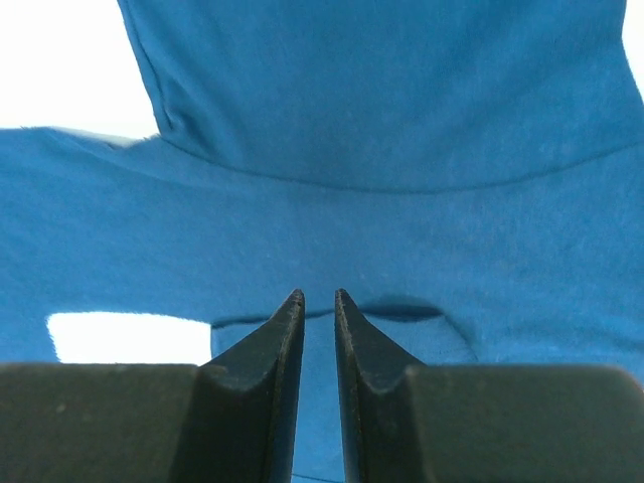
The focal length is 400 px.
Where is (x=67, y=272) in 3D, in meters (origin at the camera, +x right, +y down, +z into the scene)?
(-0.154, 0.016, 0.236)

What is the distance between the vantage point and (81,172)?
0.658 feet

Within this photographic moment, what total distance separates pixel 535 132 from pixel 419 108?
5.0 centimetres

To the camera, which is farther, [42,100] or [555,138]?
[42,100]

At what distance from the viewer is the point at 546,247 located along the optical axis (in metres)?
0.19

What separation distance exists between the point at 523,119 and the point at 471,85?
27mm

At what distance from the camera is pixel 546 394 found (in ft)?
0.11

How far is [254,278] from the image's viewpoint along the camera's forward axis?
0.22m

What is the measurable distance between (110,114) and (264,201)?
0.274ft

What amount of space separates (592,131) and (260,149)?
0.468 ft

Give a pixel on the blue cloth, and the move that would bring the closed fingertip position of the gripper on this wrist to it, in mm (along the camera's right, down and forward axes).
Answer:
(382, 132), offset (28, -69, 24)

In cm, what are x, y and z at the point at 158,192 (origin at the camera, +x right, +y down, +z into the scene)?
(-8.4, -2.7, 20.2)

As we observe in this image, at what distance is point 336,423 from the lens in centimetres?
27.0

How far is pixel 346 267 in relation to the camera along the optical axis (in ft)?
0.69

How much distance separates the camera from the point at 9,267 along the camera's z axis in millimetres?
241

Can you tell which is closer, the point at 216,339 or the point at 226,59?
the point at 226,59

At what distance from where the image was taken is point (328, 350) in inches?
9.33

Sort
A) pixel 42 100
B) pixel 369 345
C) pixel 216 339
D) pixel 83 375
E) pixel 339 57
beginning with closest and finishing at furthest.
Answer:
1. pixel 83 375
2. pixel 369 345
3. pixel 339 57
4. pixel 42 100
5. pixel 216 339
